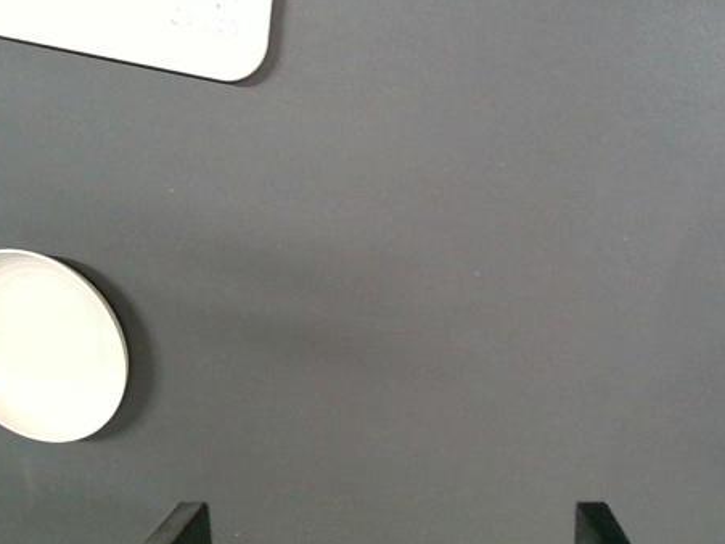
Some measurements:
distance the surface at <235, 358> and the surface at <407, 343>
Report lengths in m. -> Straight line: 0.169 metres.
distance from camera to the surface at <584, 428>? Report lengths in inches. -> The depth is 21.2 inches.
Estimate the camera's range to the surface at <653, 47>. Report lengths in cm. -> About 45.3 centimetres from the camera.
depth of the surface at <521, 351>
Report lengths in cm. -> Around 53.4 centimetres.
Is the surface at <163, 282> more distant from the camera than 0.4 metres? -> yes
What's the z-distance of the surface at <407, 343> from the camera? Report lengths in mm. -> Roughly 558 millimetres from the viewpoint.
